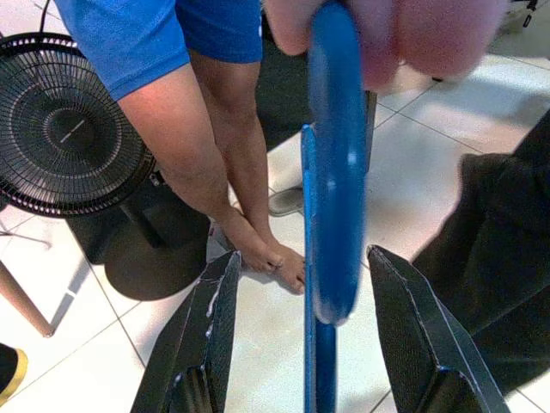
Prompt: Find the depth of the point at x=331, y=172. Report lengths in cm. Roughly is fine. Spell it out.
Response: Seven centimetres.

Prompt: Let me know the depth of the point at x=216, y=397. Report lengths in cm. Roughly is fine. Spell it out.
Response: Seven centimetres.

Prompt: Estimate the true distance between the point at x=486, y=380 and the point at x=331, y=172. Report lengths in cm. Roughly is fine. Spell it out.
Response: Five centimetres.

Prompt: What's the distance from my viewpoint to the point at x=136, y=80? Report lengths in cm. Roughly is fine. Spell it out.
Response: Forty-three centimetres.

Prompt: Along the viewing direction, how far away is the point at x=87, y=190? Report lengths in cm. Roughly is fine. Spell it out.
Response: Sixty-five centimetres.

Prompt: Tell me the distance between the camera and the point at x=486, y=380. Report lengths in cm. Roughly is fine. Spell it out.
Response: Seven centimetres.

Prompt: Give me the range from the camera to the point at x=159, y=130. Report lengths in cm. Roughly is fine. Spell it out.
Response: Forty-six centimetres.

